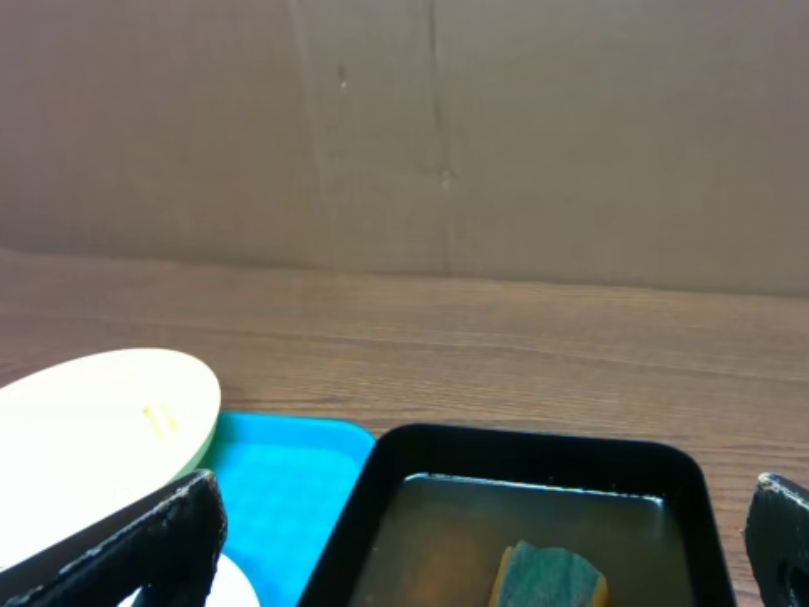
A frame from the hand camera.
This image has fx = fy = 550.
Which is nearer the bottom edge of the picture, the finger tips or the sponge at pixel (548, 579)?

The sponge at pixel (548, 579)

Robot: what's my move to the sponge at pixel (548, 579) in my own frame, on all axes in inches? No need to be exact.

Right: 1 inch, then down: 6 inches, then forward: 5 inches

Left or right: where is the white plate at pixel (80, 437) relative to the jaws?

Left

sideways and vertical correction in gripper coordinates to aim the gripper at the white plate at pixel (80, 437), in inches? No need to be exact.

Left: 11 inches, then down: 7 inches

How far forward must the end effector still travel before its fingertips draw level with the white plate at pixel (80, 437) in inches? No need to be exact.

About 9 inches

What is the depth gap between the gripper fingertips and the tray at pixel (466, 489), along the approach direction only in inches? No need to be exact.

About 7 inches

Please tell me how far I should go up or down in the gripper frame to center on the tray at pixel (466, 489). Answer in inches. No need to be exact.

Down: 7 inches

